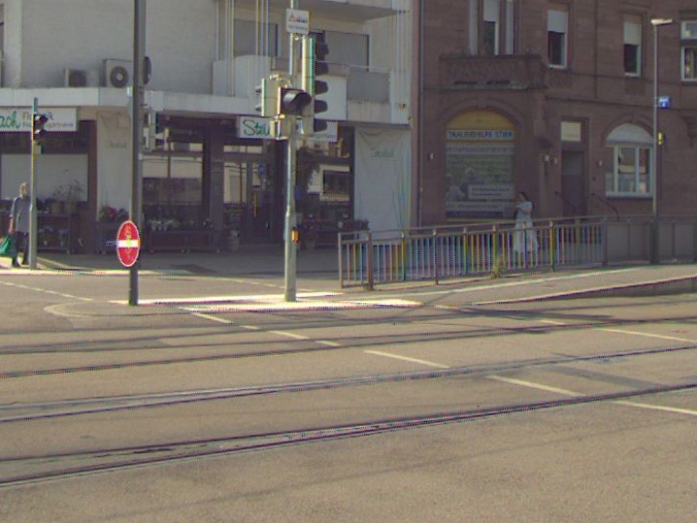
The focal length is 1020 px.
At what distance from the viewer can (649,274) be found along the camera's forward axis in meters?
17.8

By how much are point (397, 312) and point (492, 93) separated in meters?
19.0

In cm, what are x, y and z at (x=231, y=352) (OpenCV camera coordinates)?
(-113, 82, 969)

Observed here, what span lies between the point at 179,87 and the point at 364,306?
13.5 metres

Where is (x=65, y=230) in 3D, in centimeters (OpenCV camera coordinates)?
(-686, -70, 2403)

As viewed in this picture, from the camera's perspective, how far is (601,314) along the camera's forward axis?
13.8m

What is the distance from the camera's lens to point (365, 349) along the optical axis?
1005 cm

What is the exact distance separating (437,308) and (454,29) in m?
19.1

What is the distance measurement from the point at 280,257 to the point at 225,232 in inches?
104

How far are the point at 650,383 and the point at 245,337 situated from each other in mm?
3889

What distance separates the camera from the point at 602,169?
36423 mm

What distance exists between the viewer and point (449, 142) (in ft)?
102

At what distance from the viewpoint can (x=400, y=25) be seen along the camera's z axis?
2987 cm

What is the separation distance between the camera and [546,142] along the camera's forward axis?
112 ft

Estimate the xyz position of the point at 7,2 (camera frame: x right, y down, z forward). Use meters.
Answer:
(-8.02, -5.84, 22.76)

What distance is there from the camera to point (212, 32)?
2585cm

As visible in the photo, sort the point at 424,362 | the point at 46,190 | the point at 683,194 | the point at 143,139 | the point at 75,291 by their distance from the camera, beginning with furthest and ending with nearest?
1. the point at 683,194
2. the point at 46,190
3. the point at 143,139
4. the point at 75,291
5. the point at 424,362

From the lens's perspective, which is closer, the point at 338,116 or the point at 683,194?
the point at 338,116

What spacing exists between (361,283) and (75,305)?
5544 mm

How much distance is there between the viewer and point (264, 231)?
91.3 feet

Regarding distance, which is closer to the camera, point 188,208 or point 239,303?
point 239,303

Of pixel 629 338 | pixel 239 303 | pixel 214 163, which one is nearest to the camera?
pixel 629 338

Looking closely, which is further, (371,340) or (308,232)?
(308,232)
